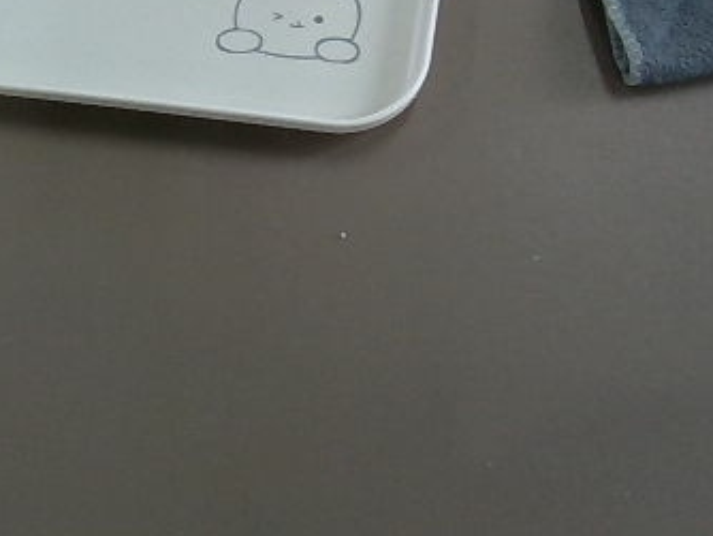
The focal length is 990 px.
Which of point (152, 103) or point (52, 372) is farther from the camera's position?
point (152, 103)

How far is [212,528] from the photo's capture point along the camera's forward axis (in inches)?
13.26

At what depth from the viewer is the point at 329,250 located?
1.214 feet

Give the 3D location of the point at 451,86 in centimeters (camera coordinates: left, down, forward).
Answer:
(-3.8, -7.2, 39.2)

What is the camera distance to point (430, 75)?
39.4 centimetres

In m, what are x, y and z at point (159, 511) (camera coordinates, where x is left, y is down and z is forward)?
(0.067, 0.082, 0.339)

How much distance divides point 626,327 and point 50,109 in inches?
9.44

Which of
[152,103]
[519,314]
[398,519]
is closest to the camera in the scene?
[398,519]

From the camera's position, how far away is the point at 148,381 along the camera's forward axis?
1.165 feet

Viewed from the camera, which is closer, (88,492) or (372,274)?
(88,492)

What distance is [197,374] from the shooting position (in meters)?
0.35

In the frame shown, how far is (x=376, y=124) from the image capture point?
0.38m

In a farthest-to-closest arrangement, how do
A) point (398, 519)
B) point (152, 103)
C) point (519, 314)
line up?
point (152, 103) > point (519, 314) > point (398, 519)

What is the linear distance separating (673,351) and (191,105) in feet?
0.65

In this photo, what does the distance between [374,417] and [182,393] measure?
68mm

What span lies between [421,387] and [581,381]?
0.06m

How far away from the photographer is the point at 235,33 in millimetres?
404

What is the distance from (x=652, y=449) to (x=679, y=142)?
11.7 centimetres

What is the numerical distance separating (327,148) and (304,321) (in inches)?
2.79

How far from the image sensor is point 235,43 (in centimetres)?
40.2

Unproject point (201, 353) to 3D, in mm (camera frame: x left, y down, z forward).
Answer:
(56, 31, 358)

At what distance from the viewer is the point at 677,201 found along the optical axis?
37.2 cm
